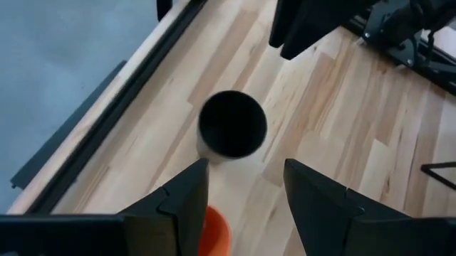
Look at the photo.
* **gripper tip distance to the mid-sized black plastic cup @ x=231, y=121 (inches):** 8.6
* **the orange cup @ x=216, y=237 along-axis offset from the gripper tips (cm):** 11.2
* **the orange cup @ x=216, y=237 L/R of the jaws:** left
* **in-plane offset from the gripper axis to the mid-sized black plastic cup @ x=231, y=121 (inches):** left by 0.3 and down by 1.8
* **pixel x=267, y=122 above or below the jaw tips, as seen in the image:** above
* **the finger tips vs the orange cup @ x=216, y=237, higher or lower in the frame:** higher
